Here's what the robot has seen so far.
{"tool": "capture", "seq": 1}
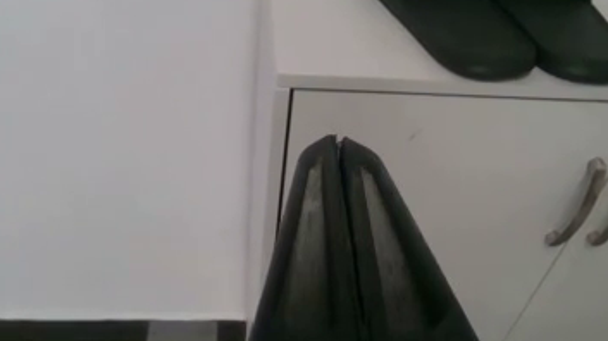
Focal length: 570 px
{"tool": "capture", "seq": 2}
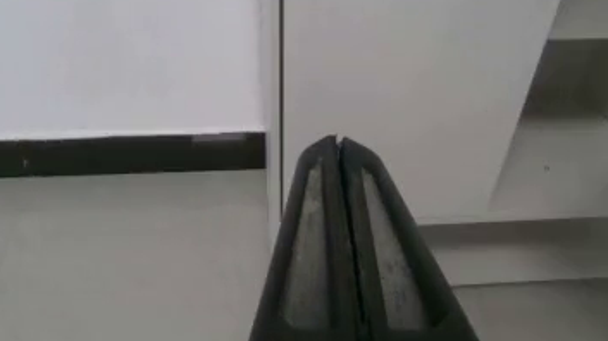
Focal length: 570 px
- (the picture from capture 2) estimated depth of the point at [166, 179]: 78.0 cm
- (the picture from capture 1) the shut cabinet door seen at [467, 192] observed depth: 37.3 cm
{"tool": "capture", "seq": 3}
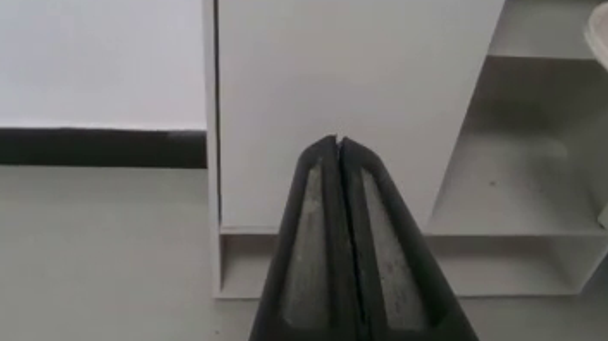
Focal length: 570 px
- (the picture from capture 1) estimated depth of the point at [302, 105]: 31.1 cm
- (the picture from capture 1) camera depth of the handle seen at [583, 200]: 39.4 cm
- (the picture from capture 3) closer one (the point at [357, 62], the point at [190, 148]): the point at [357, 62]
